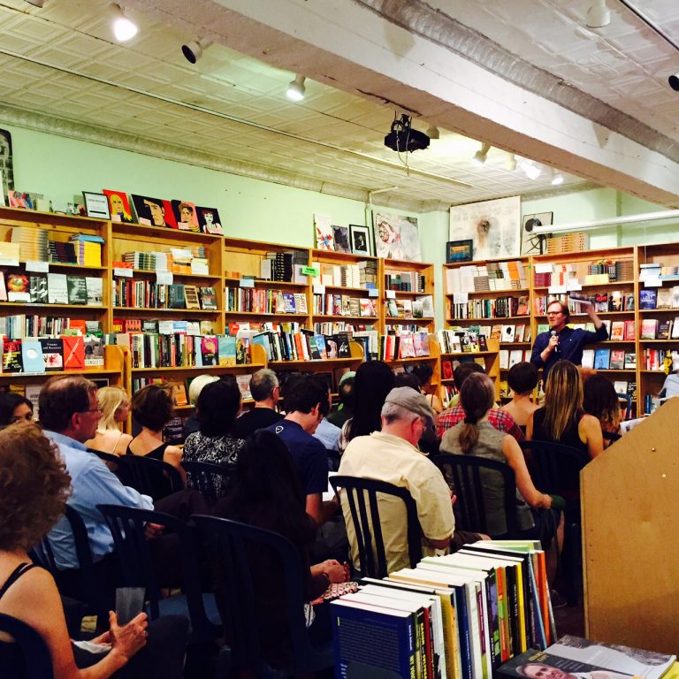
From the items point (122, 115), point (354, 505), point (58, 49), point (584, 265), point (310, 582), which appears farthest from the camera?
point (584, 265)

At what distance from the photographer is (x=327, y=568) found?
97.2 inches

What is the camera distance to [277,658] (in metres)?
2.17

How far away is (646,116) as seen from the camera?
6.16 meters

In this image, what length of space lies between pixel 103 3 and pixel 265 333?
375 cm

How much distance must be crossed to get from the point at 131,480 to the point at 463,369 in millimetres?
2754

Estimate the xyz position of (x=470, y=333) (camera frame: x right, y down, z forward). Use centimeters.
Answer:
(176, -8, 947)

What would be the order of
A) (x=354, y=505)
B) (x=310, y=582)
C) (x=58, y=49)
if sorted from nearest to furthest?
(x=310, y=582) < (x=354, y=505) < (x=58, y=49)

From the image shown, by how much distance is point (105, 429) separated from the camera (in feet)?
13.0

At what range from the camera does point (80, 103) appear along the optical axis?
594 centimetres

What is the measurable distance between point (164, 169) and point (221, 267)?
1128 mm

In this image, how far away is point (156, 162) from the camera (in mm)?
7035

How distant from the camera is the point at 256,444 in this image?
2189 millimetres

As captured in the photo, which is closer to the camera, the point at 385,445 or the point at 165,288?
the point at 385,445

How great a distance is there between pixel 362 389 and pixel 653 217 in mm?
5898

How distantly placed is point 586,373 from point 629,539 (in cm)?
494

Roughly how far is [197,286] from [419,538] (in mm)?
5222

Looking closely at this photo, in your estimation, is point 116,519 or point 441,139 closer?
point 116,519

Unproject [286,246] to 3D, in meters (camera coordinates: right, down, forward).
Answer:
(-0.59, -1.05, 7.93)

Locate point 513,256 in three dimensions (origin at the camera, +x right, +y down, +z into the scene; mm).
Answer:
(2267, -1079, 9211)

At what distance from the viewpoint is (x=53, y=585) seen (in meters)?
1.54

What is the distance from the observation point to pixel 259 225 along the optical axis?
796 centimetres
